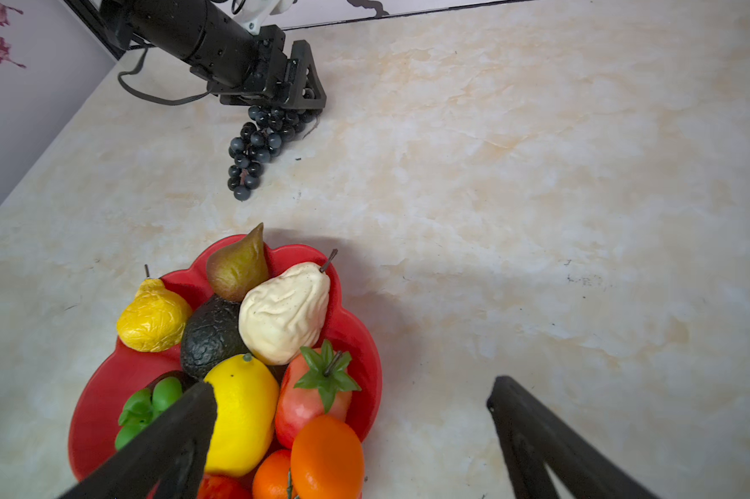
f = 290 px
> Find the gripper-frame vertical offset from the pointing axis to the small orange located at <328, 452>. Report lengths in cm.
8.5 centimetres down in the wrist view.
> Do you know how far the fingertips are from the red fruit bowl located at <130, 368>, in cm?
About 27.2 centimetres from the red fruit bowl.
> what sideways move puts the gripper in line with the small orange located at <328, 452>, in cm?
1.5 centimetres to the left.
> does the lemon located at <246, 386> fall within 27 centimetres of gripper tips
Return a boolean.
true
> how far do I still have to push forward to be even with the small orange located at <328, 452>
Report lengths in cm.
Still 3.0 centimetres.
